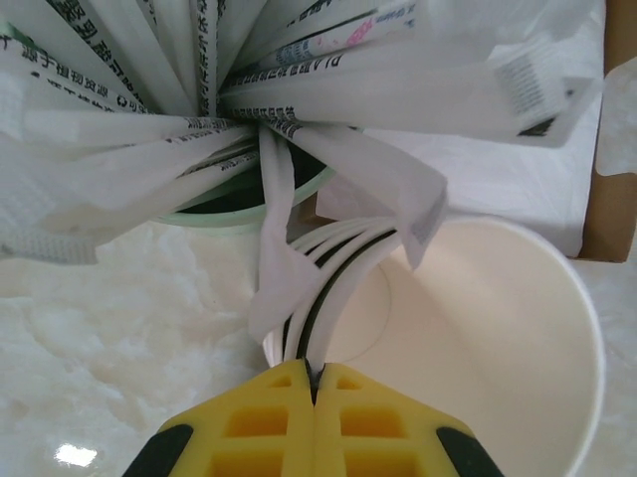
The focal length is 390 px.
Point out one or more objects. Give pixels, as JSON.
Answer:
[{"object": "white wrapped sticks", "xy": [149, 129]}]

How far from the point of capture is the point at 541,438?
117 millimetres

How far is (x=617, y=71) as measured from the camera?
318 millimetres

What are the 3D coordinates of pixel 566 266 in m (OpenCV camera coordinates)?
(0.069, 0.007, 0.105)

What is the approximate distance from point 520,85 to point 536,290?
0.077 m

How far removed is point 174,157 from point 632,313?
0.379m

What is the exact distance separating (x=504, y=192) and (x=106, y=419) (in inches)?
11.78

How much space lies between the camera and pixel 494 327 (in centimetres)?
14.0

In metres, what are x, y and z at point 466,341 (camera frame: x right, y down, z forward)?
(0.061, 0.039, 0.153)

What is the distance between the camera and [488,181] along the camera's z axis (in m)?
0.261

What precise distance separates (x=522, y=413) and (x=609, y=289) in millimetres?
258

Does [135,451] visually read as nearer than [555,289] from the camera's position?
No

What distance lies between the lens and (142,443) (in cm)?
25.0

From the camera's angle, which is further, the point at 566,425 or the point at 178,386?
the point at 178,386

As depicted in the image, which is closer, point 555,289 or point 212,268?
point 555,289

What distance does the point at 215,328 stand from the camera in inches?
10.20

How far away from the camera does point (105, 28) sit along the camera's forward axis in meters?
0.107

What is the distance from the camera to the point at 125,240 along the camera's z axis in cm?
25.0
